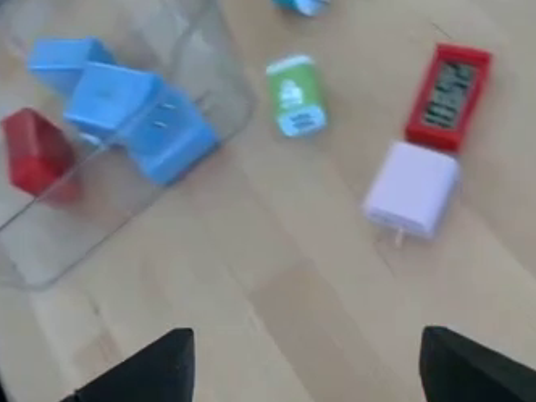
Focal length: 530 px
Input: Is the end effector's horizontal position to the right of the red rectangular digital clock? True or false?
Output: false
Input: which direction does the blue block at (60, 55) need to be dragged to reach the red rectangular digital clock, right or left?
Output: right
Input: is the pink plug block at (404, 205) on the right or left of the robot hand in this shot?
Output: right
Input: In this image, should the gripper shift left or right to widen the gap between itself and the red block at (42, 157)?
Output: right
